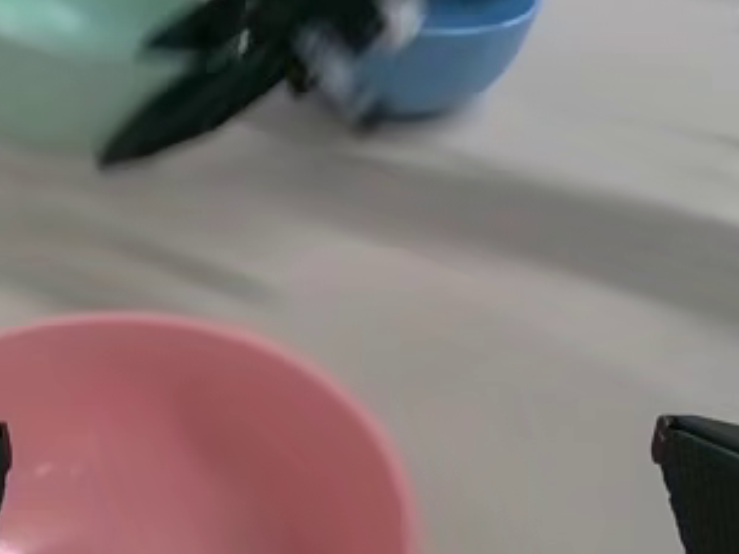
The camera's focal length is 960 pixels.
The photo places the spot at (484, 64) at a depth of 46.2 centimeters.
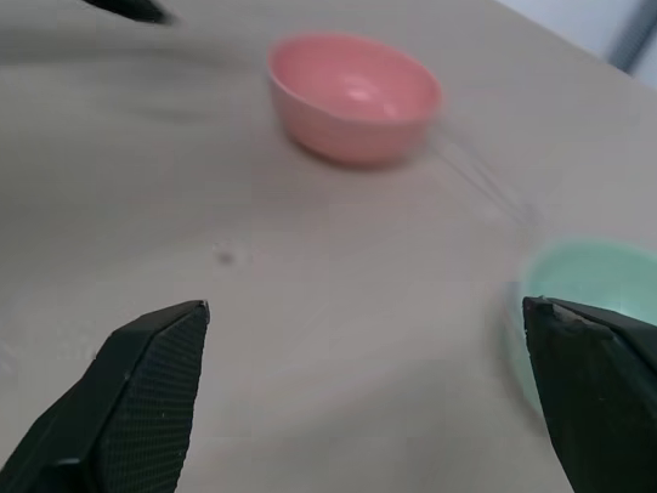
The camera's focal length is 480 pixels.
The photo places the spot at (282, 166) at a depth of 34.3 centimeters.
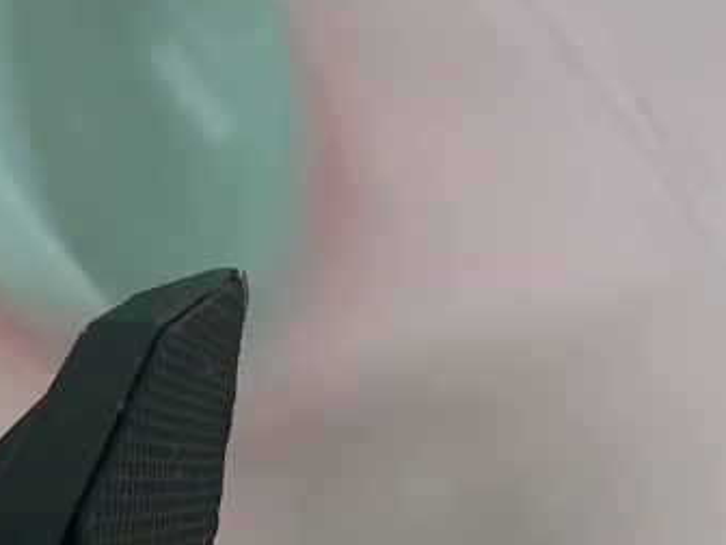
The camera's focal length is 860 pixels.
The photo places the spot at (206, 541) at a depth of 9.1 centimeters.
